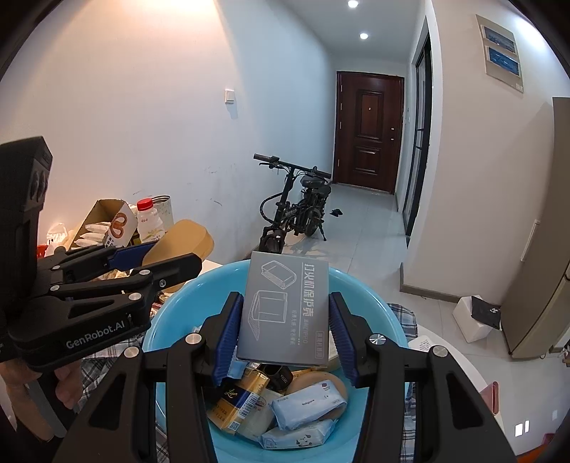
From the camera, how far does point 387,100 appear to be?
9.334ft

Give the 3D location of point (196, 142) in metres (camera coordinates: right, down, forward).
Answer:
(-0.476, -0.523, 1.025)

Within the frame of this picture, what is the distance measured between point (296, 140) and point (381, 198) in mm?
1969

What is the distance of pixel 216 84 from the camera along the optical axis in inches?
38.86

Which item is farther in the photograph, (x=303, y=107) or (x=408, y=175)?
(x=408, y=175)

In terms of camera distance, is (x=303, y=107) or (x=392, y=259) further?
(x=303, y=107)

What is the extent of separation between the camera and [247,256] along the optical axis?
5.959ft

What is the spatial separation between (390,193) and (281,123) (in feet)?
8.74

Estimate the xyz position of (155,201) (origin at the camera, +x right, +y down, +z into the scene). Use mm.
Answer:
(-344, -104, 499)

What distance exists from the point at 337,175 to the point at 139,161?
363.0 cm

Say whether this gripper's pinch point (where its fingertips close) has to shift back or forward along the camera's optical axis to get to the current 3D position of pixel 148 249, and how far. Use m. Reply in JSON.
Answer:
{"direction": "forward", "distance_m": 0.029}

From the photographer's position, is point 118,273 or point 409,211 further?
point 409,211

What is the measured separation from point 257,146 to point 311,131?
4.200 feet

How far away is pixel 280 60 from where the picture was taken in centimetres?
144.1

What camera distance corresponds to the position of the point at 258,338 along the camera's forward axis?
0.10m

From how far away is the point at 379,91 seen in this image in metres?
2.83

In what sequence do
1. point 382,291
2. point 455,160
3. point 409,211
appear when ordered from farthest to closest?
point 409,211, point 382,291, point 455,160

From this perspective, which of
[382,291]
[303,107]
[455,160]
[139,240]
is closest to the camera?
[139,240]

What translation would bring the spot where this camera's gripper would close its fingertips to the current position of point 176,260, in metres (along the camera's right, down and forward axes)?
(-0.073, -0.023, 0.004)

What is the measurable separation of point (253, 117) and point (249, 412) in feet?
5.37

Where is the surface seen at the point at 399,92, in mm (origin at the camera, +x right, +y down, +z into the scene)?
(1922, -2475, 2670)

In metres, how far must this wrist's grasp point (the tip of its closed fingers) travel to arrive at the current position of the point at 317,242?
2.03

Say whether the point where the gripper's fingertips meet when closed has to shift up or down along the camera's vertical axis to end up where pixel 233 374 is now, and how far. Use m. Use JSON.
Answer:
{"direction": "down", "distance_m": 0.121}

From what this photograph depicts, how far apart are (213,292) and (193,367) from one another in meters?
0.26

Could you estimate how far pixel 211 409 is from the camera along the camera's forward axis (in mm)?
198

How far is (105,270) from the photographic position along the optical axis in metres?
0.13

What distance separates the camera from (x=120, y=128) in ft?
1.98
